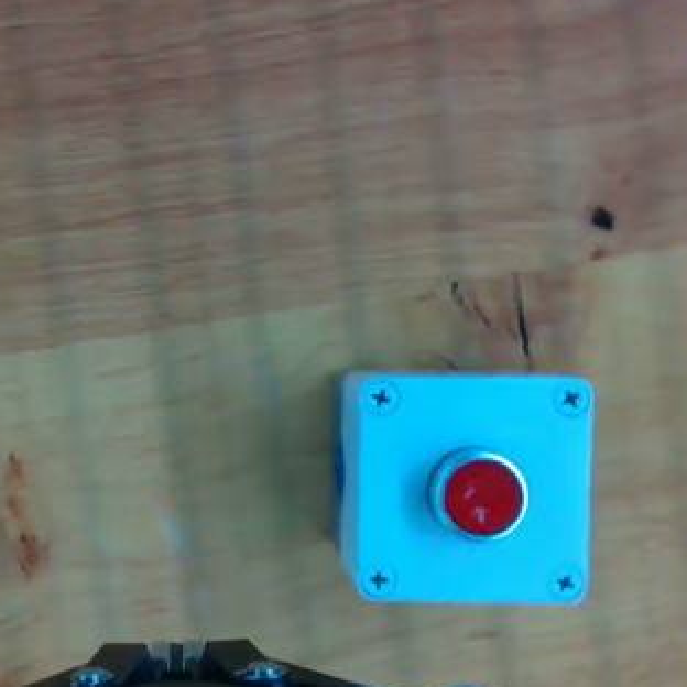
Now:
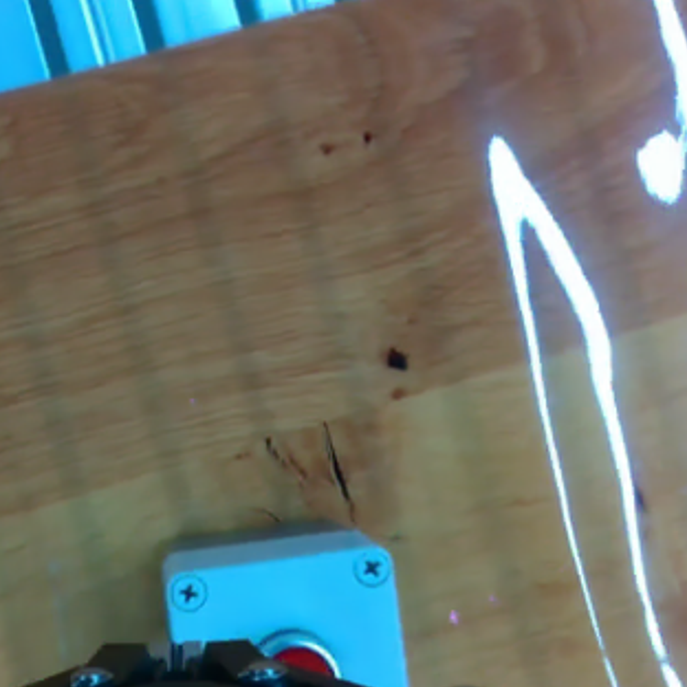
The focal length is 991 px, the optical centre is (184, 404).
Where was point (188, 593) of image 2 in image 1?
[380, 398]
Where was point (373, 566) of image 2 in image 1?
[572, 397]
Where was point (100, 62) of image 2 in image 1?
out of view
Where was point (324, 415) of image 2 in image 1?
[517, 265]
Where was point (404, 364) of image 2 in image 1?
[610, 224]
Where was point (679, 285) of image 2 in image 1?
out of view
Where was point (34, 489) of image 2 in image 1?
[217, 301]
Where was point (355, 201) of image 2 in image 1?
[586, 48]
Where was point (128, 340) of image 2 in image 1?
[332, 164]
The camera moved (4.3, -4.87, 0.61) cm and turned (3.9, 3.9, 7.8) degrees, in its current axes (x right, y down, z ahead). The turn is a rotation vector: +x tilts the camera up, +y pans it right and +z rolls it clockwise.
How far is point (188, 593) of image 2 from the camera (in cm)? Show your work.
Same point in image 1: (380, 398)
Lens distortion: small
Without the rotation = (380, 398) rotated by (-3.9, -3.9, -7.8) degrees = (313, 443)
Disparity in y = 443 - 593 = -150 px
Pixels from centre = 443 - 404 = 39 px
Depth = (focal length * move down - pixels from centre * move ahead) / disparity = (991 * (-4.87) - 39 * 0.61) / (-150) = (-4826.17 - 23.79) / (-150) = -4849.96 / (-150) = 32.3 cm
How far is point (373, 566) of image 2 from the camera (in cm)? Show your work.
Same point in image 1: (572, 397)
Lens distortion: small
Without the rotation = (572, 397) rotated by (-3.9, -3.9, -7.8) degrees = (496, 417)
Disparity in y = 417 - 566 = -149 px
Pixels from centre = 417 - 404 = 13 px
Depth = (focal length * move down - pixels from centre * move ahead) / disparity = (991 * (-4.87) - 13 * 0.61) / (-149) = (-4826.17 - 7.93) / (-149) = -4834.1 / (-149) = 32.4 cm
